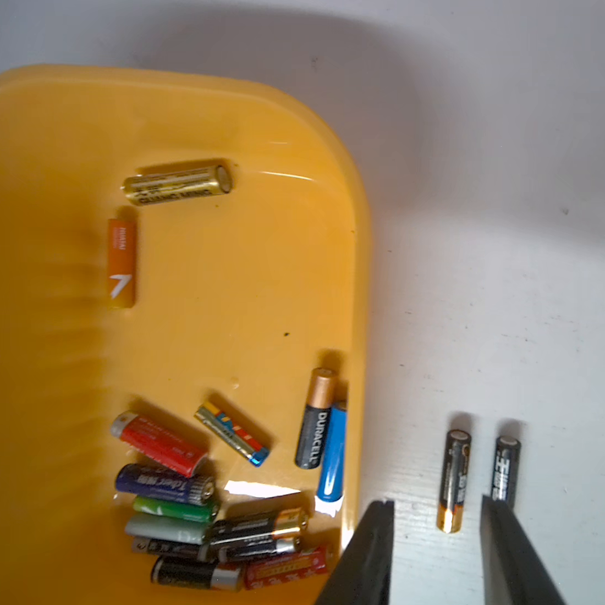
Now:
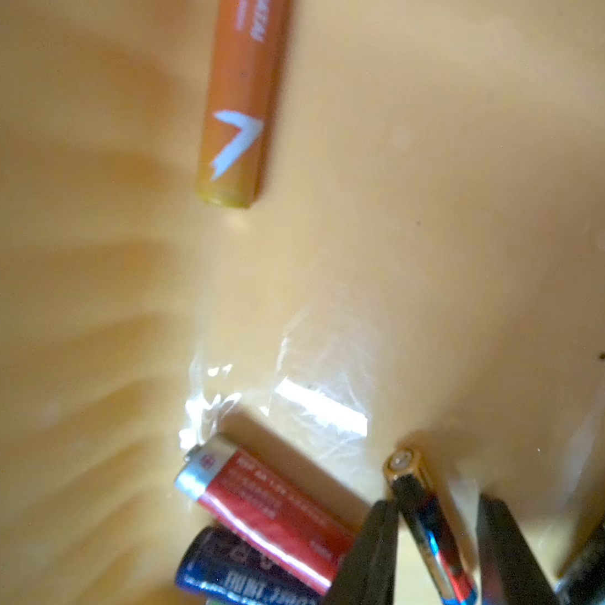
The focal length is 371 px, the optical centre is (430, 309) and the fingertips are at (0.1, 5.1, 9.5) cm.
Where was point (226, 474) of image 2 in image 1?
[132, 423]
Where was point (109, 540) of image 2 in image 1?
[80, 469]
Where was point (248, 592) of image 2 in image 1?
[149, 482]
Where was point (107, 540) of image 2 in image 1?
[80, 469]
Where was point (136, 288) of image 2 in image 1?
[85, 347]
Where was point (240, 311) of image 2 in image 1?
[133, 352]
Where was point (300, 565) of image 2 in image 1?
[172, 462]
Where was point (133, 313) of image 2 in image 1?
[84, 358]
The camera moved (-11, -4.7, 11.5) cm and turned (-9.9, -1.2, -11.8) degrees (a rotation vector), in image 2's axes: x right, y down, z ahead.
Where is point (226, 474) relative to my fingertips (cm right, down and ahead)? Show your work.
In image 1: (132, 423)
Lens distortion: small
Without the rotation = (132, 423) rotated by (9.9, 1.2, 11.8) degrees = (141, 296)
Parallax in y = 296 - 474 = -178 px
Pixels from centre = 296 - 309 = -13 px
Depth = (focal length × move down - pixels from centre × move ahead) / parallax = (371 × (-4.7) - (-13) × 11.5) / (-178) = (-1743.7 - (-149.5)) / (-178) = -1594.2 / (-178) = 9.0 cm
Right of the camera ≈ -4.9 cm
Down from the camera ≈ 3.7 cm
From the fingertips = (right, down, depth) - fingertips = (-4.9, 3.7, 9.0) - (0.1, 5.1, 9.5) = (-5.0, -1.4, -0.5) cm
Between the fingers? maybe
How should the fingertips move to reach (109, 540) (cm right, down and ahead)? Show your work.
In image 1: (80, 469)
Lens distortion: small
Without the rotation = (80, 469) rotated by (9.9, 1.2, 11.8) degrees = (91, 328)
Parallax in y = 328 - 540 = -212 px
Pixels from centre = 328 - 309 = 19 px
Depth = (focal length × move down - pixels from centre × move ahead) / parallax = (371 × (-4.7) - 19 × 11.5) / (-212) = (-1743.7 - 218.5) / (-212) = -1962.2 / (-212) = 9.3 cm
Right of the camera ≈ -8.1 cm
Down from the camera ≈ 5.4 cm
From the fingertips = (right, down, depth) - fingertips = (-8.1, 5.4, 9.3) - (0.1, 5.1, 9.5) = (-8.2, 0.3, -0.2) cm
Between the fingers? no
